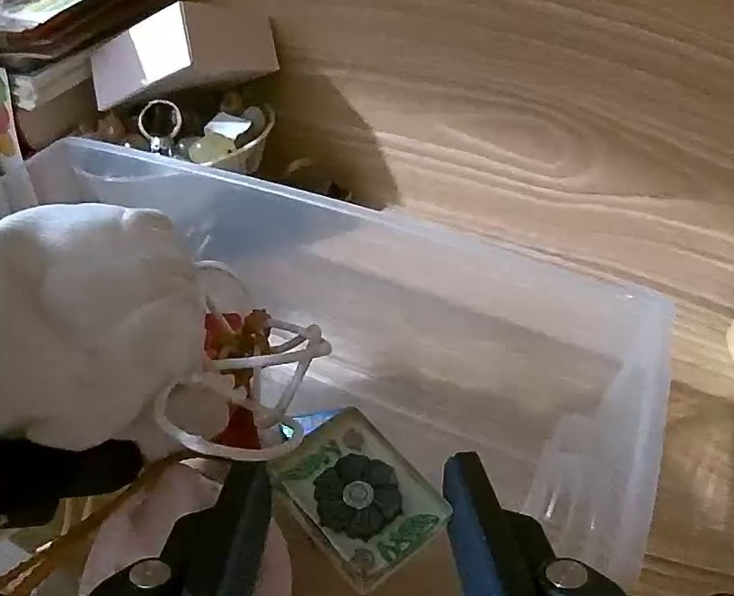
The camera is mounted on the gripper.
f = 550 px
If you stretched a string from pixel column 570, row 458 straight to the green flower-patterned tile near column 358, row 501, how long would it be? Answer in cm.
approximately 9.8 cm

The green flower-patterned tile near column 358, row 501 is it farther from camera than pixel column 561, row 279?
no

I'd like the distance from the camera to pixel column 552, row 583. Answer in cm.
approximately 7.3 cm

Can you tell how far the pink box near column 182, row 51 is from the camera? Answer in cm.
approximately 22.2 cm

